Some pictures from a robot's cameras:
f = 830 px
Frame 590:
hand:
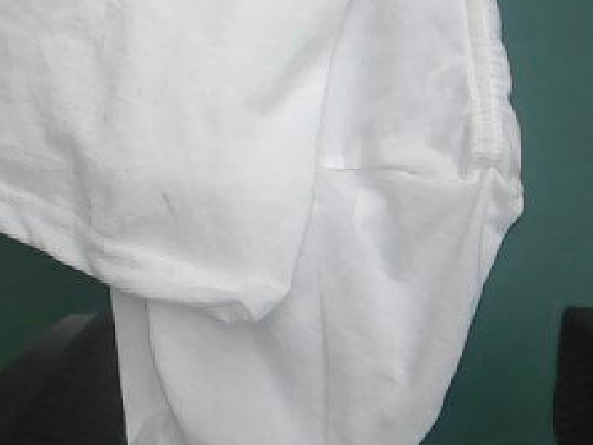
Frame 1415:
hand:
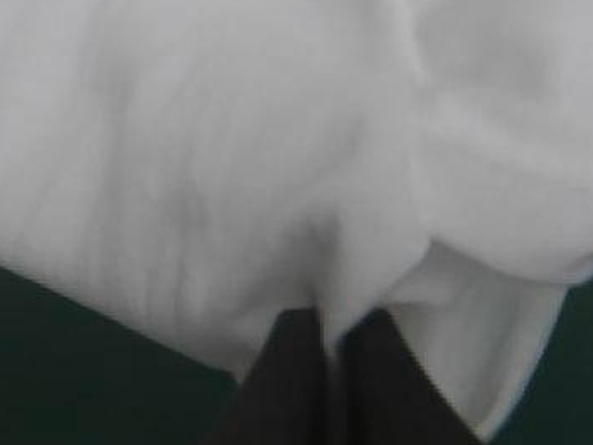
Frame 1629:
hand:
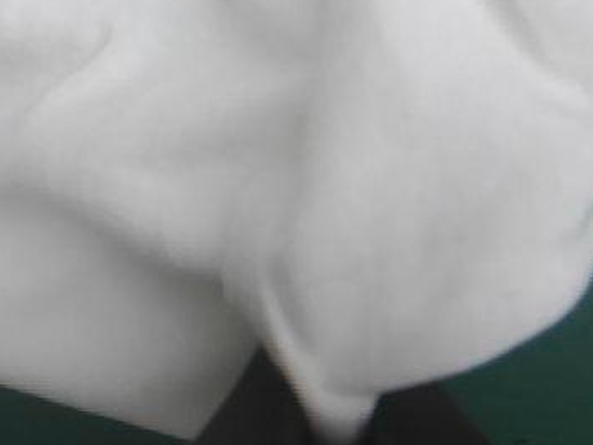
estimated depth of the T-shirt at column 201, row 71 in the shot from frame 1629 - 14 cm.
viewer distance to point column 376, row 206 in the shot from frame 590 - 33 cm.
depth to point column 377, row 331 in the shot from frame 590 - 32 cm.
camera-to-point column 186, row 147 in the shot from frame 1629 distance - 14 cm.
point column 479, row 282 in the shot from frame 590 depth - 32 cm.
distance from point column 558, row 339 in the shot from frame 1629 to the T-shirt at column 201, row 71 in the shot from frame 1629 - 9 cm.
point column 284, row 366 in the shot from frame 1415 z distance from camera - 10 cm.
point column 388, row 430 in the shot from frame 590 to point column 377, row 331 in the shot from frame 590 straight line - 4 cm.
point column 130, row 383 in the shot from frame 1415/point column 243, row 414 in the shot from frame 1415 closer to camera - Point column 243, row 414 in the shot from frame 1415.
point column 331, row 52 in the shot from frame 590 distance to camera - 34 cm.
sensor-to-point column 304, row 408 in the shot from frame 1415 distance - 9 cm.
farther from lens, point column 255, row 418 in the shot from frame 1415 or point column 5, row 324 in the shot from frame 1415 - Point column 5, row 324 in the shot from frame 1415.
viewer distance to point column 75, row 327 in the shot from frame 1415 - 24 cm.
